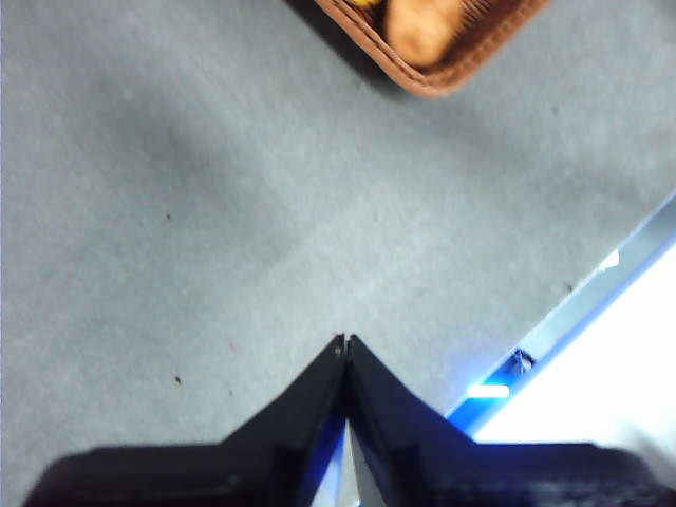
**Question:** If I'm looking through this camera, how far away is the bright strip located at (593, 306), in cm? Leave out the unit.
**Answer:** 41.2

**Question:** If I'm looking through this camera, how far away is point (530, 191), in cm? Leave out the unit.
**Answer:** 42.0

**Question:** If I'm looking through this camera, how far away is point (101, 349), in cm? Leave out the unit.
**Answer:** 34.5

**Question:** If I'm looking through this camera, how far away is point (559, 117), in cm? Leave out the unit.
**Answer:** 43.8

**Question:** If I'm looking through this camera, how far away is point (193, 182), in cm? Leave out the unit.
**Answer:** 37.7

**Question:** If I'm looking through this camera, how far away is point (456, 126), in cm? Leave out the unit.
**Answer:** 42.2

